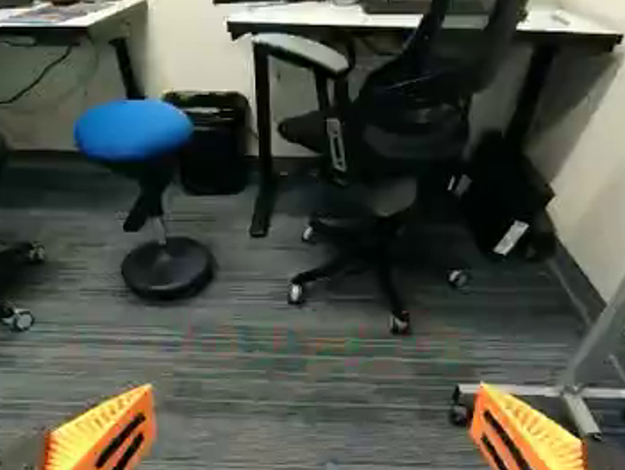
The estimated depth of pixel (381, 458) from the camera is 98 centimeters.
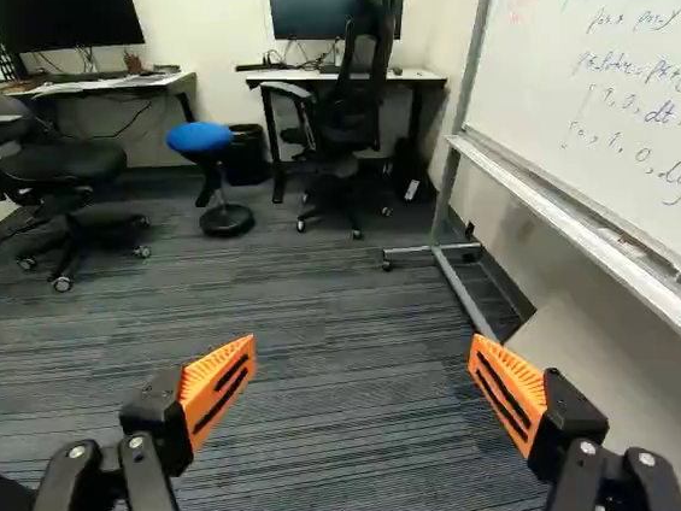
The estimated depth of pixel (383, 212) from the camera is 201 centimeters.
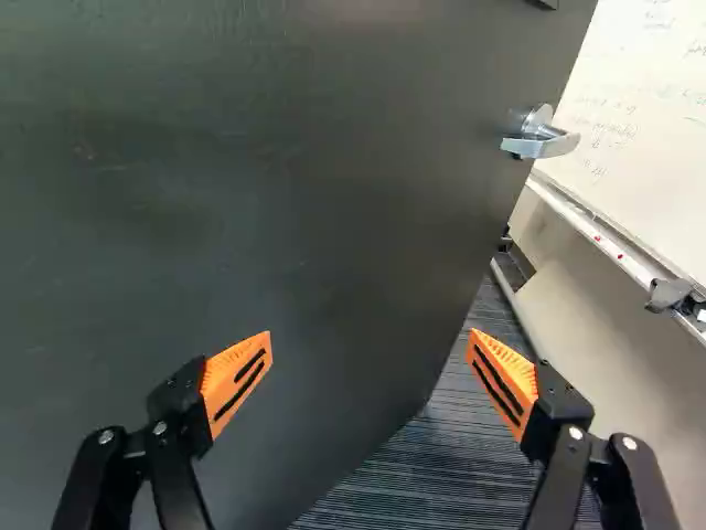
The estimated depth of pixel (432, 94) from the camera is 27 centimeters.
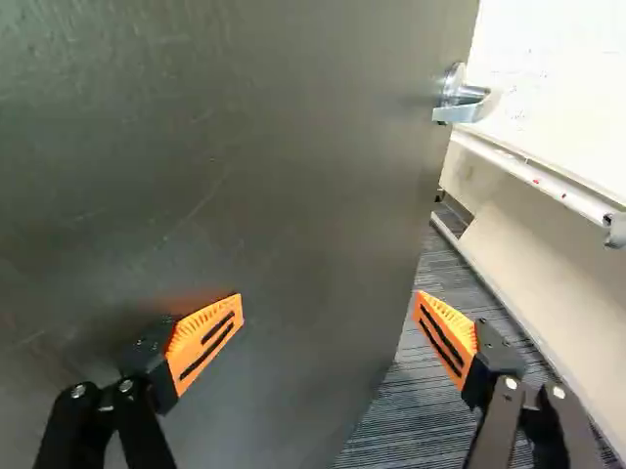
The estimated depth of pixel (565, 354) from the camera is 88 centimeters.
